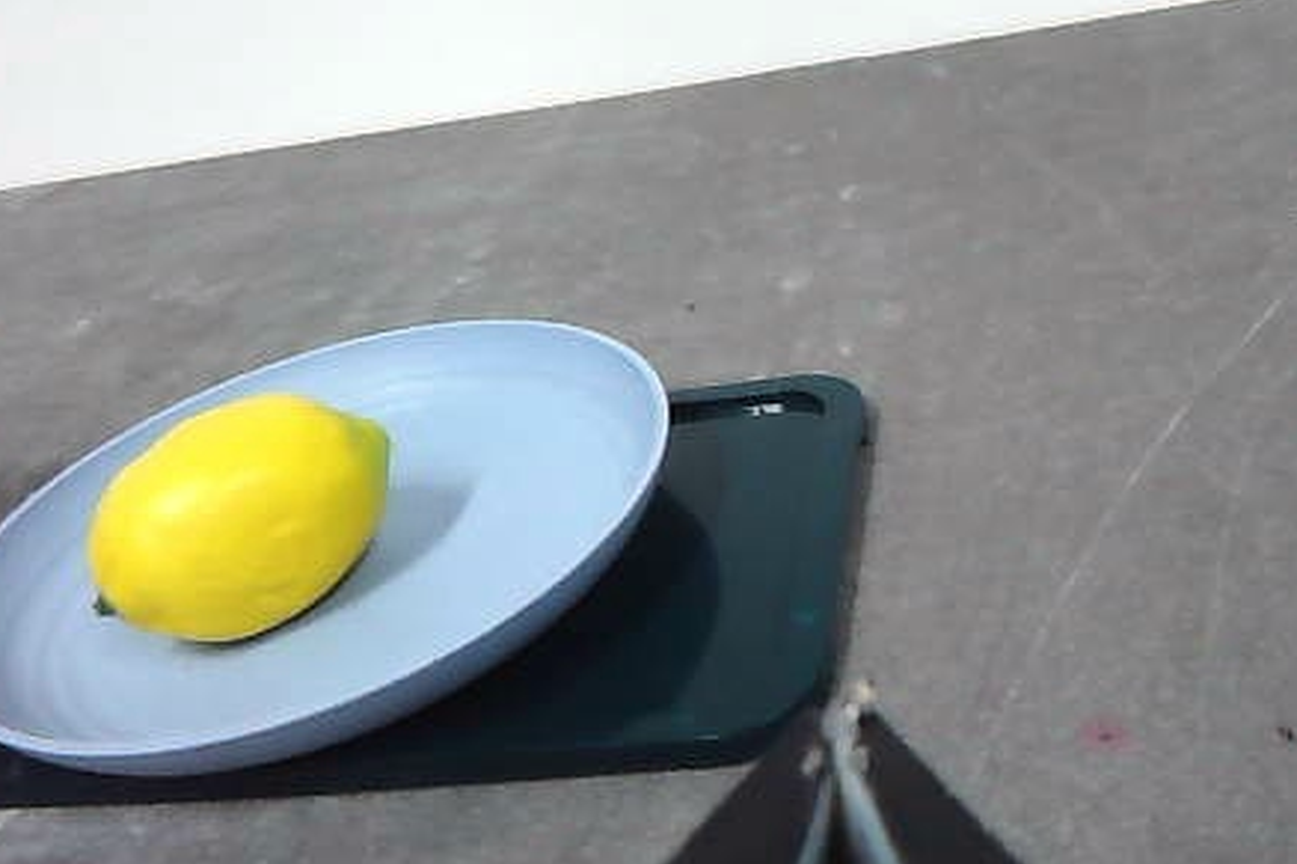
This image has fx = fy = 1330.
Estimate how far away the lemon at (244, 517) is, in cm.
33.7
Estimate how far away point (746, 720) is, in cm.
30.7
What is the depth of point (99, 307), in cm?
61.6
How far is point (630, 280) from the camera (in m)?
0.54
